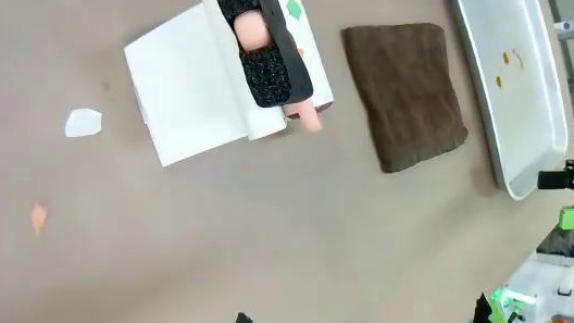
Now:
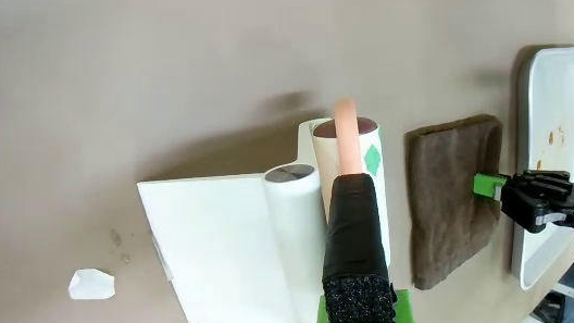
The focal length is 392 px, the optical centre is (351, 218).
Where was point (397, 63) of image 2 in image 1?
out of view
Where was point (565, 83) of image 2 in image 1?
[508, 11]
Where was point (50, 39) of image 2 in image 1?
out of view
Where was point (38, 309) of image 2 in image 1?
[38, 144]
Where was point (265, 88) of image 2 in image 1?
out of view
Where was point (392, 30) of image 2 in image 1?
out of view
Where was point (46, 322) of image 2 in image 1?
[43, 156]
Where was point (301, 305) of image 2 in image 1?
[235, 80]
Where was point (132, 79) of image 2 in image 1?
out of view
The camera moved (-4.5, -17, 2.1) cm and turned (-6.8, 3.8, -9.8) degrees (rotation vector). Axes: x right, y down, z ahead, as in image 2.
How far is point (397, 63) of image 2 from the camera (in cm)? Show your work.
Same point in image 1: out of view, so can't triangulate
Estimated depth ≈ 30.8 cm
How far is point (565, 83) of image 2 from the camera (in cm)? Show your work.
Same point in image 1: (508, 11)
Lens distortion: too large to triangulate
Estimated depth ≈ 56.1 cm
